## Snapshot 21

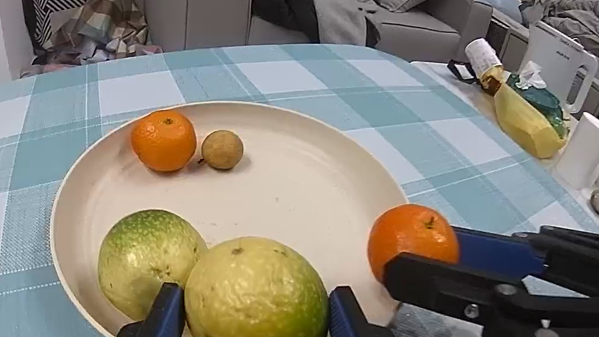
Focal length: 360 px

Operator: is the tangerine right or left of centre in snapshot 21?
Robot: left
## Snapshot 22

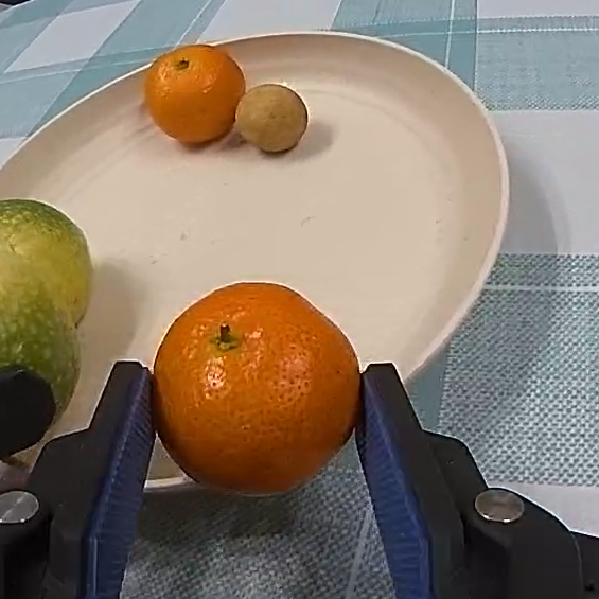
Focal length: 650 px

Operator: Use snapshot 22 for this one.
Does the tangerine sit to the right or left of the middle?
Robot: left
